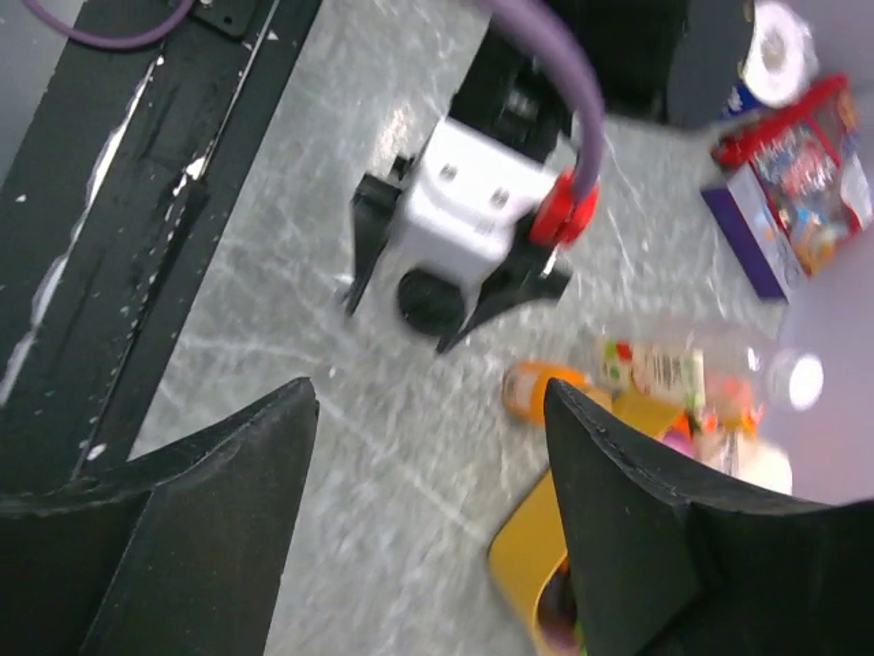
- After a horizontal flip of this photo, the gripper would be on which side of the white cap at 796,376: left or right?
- Right.
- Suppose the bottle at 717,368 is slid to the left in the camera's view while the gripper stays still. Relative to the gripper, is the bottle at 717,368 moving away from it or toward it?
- Toward it.
